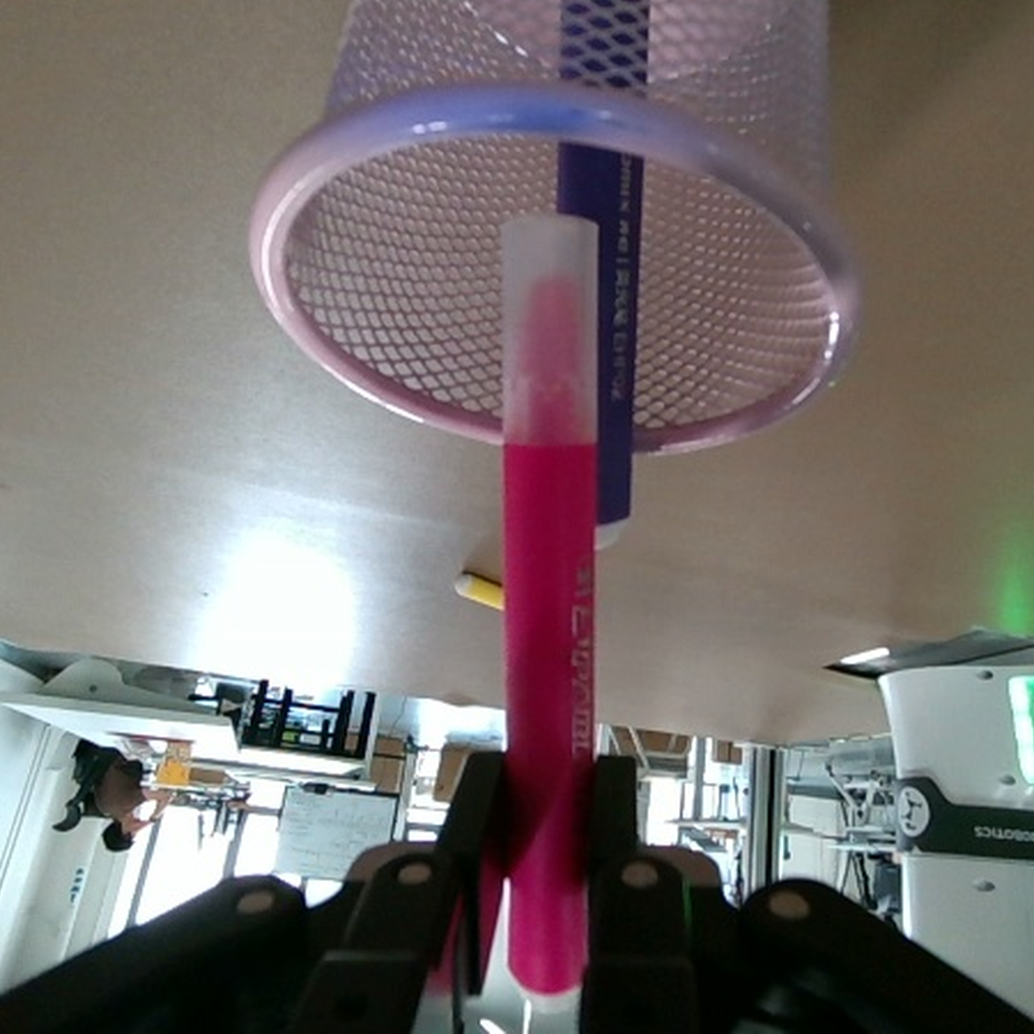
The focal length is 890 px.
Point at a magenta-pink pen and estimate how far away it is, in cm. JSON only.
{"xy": [550, 251], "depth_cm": 12.4}
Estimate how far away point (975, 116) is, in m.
0.20
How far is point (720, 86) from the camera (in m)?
0.11
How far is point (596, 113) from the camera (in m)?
0.09
